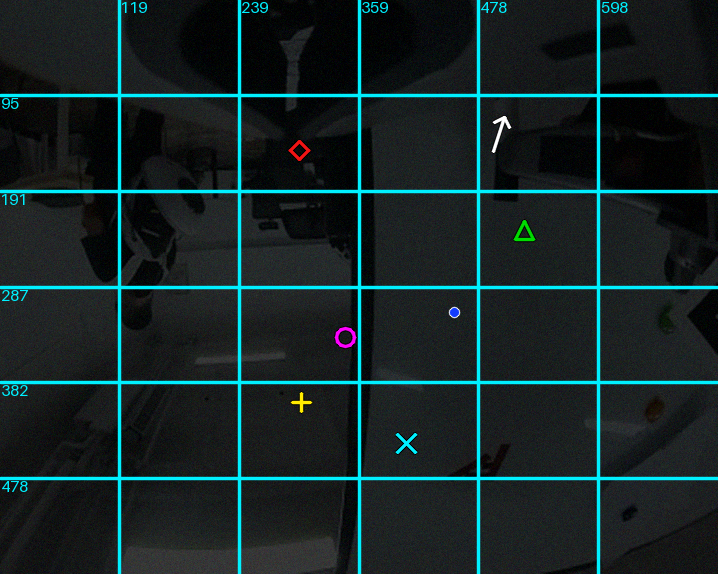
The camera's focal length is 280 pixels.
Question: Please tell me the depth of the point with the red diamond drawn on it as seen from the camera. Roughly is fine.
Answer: Roughly 142 cm.

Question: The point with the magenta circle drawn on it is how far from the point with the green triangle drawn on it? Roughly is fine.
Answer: Roughly 489 cm.

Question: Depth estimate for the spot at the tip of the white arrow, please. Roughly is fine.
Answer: Roughly 15 cm.

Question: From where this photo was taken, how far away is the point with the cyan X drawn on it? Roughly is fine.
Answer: Roughly 28 cm.

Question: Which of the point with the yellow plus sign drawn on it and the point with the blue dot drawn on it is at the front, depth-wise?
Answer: The point with the blue dot drawn on it.

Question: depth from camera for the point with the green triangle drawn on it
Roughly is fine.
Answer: Roughly 23 cm.

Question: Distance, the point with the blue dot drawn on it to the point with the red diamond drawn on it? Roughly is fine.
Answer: Roughly 146 cm.

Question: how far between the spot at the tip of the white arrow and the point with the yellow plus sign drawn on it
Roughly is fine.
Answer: Roughly 403 cm.

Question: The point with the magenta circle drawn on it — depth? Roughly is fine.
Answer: Roughly 500 cm.

